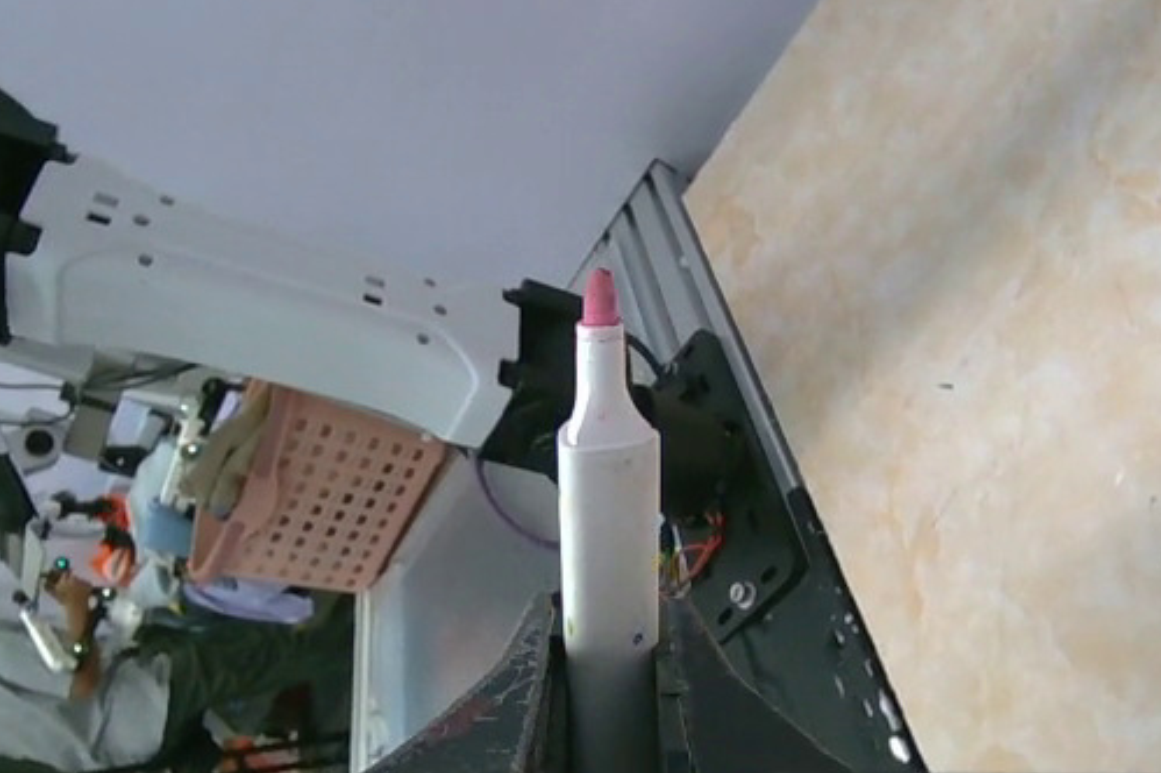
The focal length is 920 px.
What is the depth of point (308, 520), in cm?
88.1
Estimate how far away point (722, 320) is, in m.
0.563
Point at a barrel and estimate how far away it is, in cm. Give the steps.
Position in the image: (603, 501)
Endpoints: (566, 652), (652, 651)
Size in the image = √((652 − 566)² + (652 − 651)²) = 86 px
True size ≈ 1.1 cm
Depth = focal length × true size ÷ size in the image = 920 × 1.1 ÷ 86 = 11.8 cm
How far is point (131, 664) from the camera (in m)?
2.560
